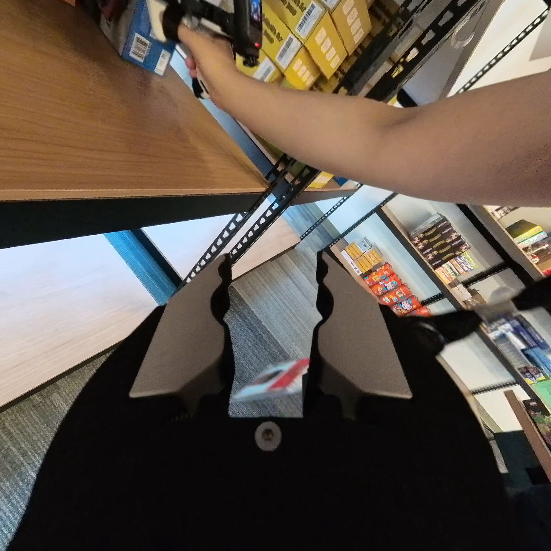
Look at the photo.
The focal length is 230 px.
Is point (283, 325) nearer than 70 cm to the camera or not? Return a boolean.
False

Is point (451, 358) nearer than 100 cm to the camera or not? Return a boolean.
False

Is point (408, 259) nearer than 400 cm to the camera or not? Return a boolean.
True

